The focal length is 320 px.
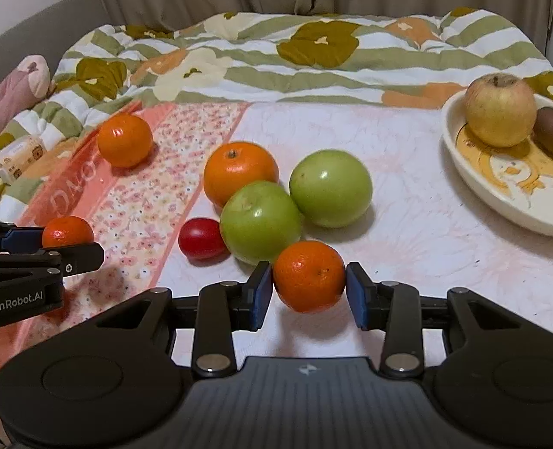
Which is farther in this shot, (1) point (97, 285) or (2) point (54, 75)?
(2) point (54, 75)

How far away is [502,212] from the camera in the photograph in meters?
0.189

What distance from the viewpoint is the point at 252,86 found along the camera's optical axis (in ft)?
2.532

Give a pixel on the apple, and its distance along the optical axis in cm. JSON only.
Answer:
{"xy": [499, 110], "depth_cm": 20.9}

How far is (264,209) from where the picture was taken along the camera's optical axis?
193 millimetres

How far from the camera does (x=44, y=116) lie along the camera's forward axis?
0.775 m

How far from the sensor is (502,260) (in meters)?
0.186

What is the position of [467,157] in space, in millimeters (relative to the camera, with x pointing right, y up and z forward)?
(169, 57, 246)

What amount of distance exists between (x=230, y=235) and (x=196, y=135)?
0.185 m

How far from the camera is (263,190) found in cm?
20.0

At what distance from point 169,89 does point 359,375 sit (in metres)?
0.940

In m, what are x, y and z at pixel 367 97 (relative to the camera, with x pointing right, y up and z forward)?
(0.195, 0.276, 0.642)

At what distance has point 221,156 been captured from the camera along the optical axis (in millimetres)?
237

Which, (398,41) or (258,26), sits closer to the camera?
(398,41)

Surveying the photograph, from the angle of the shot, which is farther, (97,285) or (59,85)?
(59,85)

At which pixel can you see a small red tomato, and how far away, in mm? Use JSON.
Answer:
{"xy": [202, 238], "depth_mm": 220}

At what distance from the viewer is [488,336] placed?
6.0 cm

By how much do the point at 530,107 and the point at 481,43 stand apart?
83.9 centimetres

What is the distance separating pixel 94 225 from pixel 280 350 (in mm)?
213
